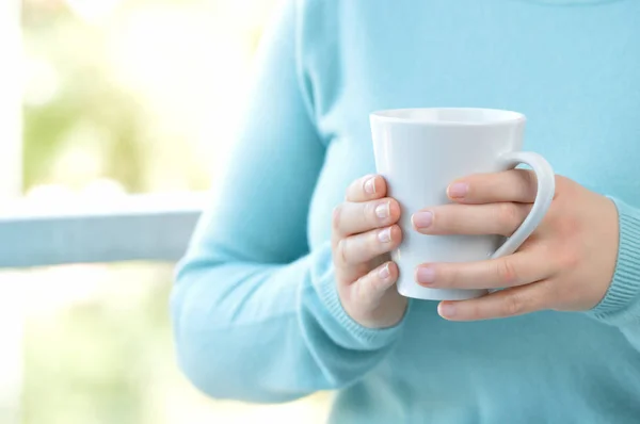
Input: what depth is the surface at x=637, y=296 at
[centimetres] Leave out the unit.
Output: 77.1
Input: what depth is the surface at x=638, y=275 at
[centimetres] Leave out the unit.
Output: 75.8
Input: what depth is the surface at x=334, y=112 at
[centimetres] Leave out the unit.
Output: 94.0
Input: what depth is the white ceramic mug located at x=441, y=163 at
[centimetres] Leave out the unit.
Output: 68.5
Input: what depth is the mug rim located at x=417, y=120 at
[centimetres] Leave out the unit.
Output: 67.8
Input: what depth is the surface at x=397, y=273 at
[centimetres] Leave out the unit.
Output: 73.4
